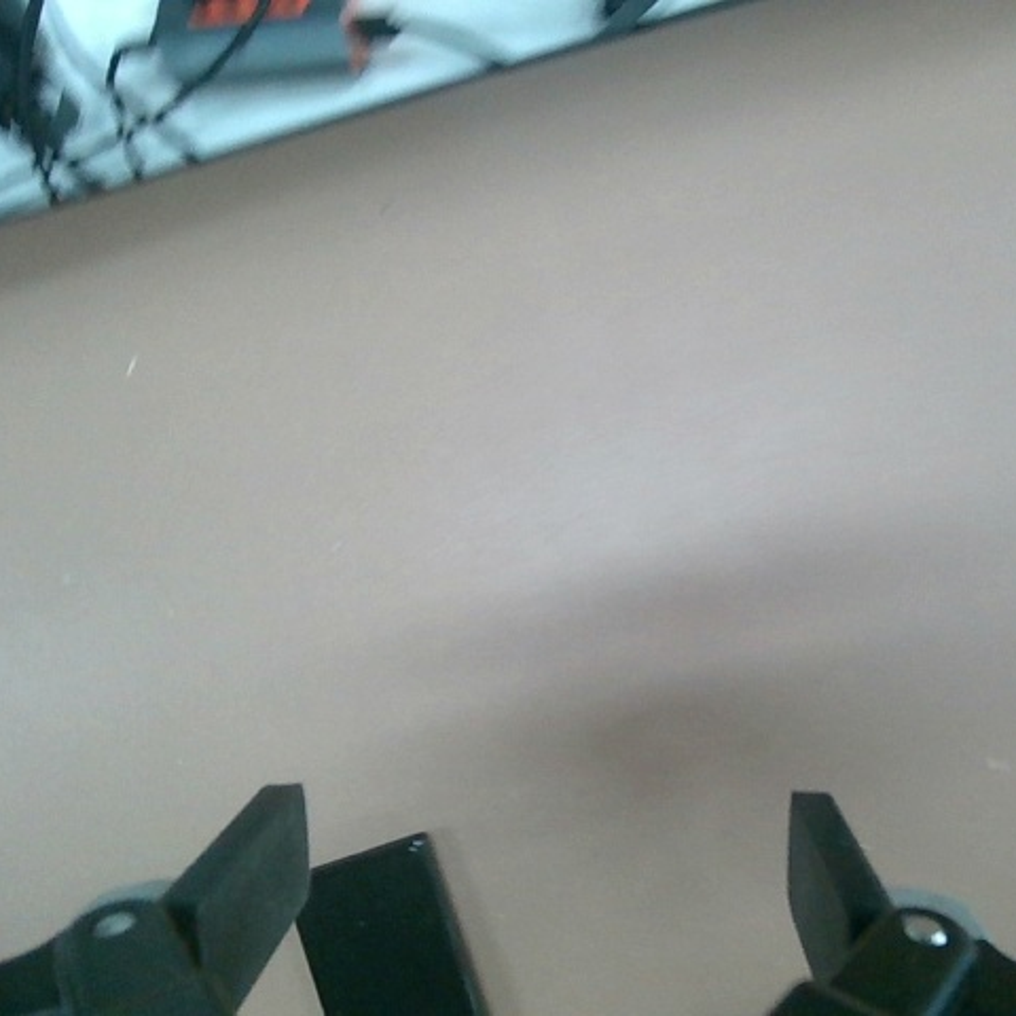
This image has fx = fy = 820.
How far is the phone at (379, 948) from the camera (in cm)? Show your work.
Real size ≈ 7.5 cm
Opposite edges: (311, 971), (458, 922)
Size in the image = sqrt((458 - 311)^2 + (971 - 922)^2) = 155 px
Depth = focal length * real size / size in the image = 820 * 7.5 / 155 = 39.7 cm
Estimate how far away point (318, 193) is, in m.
0.40
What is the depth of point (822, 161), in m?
0.39
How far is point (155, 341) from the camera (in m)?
0.41
